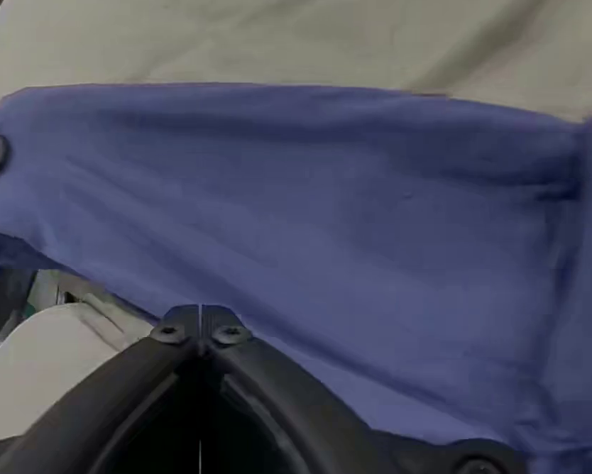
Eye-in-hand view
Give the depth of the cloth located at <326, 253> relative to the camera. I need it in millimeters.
It's roughly 213 mm from the lens.
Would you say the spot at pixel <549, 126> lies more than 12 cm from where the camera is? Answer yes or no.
yes
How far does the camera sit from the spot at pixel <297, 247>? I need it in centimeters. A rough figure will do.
The spot at pixel <297, 247> sits about 22 cm away.
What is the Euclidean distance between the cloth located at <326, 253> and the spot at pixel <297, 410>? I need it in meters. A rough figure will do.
It comes to 0.14 m.
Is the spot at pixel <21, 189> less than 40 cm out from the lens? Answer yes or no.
yes
